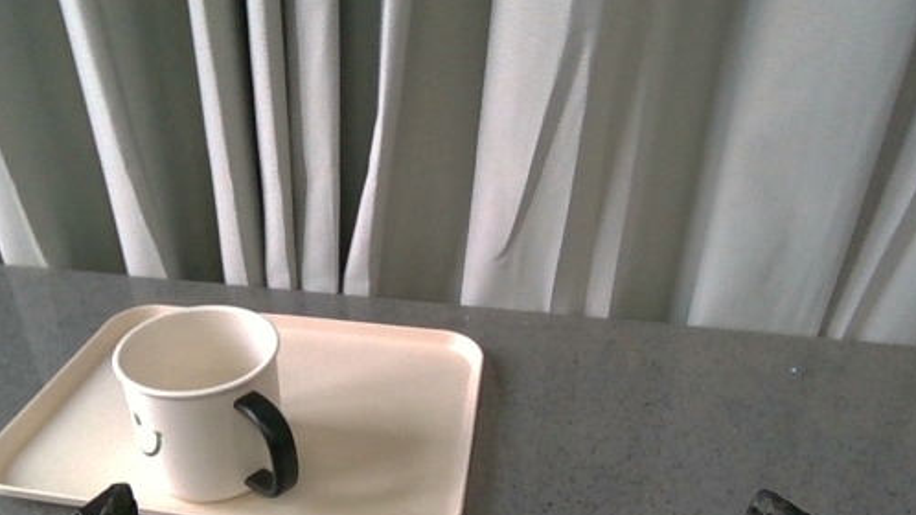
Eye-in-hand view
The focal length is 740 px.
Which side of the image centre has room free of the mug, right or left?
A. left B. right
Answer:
B
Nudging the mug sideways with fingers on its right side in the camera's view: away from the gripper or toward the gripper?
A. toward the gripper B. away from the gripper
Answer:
B
